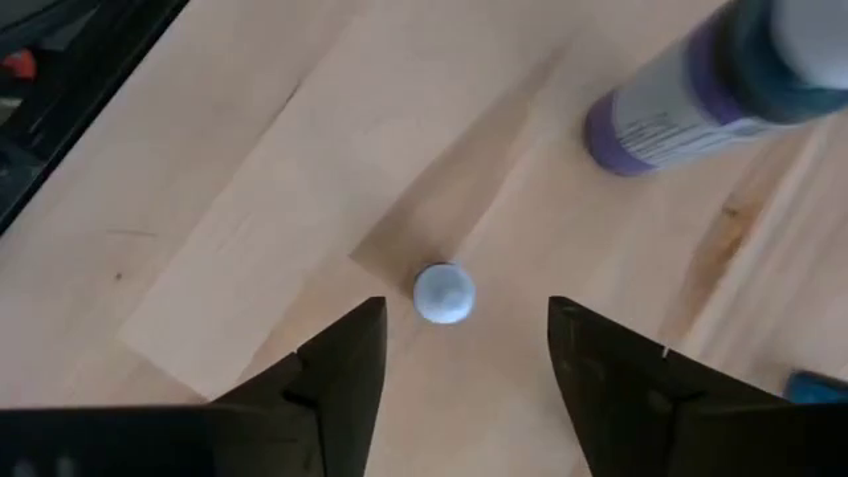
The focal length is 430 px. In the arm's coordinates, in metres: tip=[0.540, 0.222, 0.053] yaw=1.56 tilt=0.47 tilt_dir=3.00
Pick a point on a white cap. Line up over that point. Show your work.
White cap: at (443, 292)
Where the gripper would land: (456, 308)
Gap right in the image ≈ -0.003 m
Gap up in the image ≈ 0.005 m
Image right, in the arm's axes = (cos(yaw), sin(yaw)) = (cos(1.56), sin(1.56)) = (0.011, 1.000)
Image up, in the arm's axes = (-sin(yaw), cos(yaw)) = (-1.000, 0.011)
Move = gap right × image right + gap up × image up = -0.003 × (0.011, 1.000) + 0.005 × (-1.000, 0.011) = (-0.005, -0.003) m
Goal = tip + move = (0.540, 0.222) + (-0.005, -0.003) = (0.535, 0.219) m
Length of the move = √((-0.005)² + (-0.003)²) = 0.006 m
Already lined up (within 0.02 m)? 0.006 < 0.02, so yes
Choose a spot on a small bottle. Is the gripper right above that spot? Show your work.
Small bottle: at (751, 77)
Where the gripper would land: (456, 308)
Gap right in the image ≈ 0.060 m
Gap up in the image ≈ 0.054 m
Image right, in the arm's axes = (cos(yaw), sin(yaw)) = (cos(1.56), sin(1.56)) = (0.011, 1.000)
Image up, in the arm's axes = (-sin(yaw), cos(yaw)) = (-1.000, 0.011)
Move = gap right × image right + gap up × image up = 0.060 × (0.011, 1.000) + 0.054 × (-1.000, 0.011) = (-0.053, 0.061) m
Goal = tip + move = (0.540, 0.222) + (-0.053, 0.061) = (0.487, 0.283) m
Length of the move = √((-0.053)² + 0.061²) = 0.081 m
Lined up (within 0.02 m)? 0.081 ≥ 0.02, so no
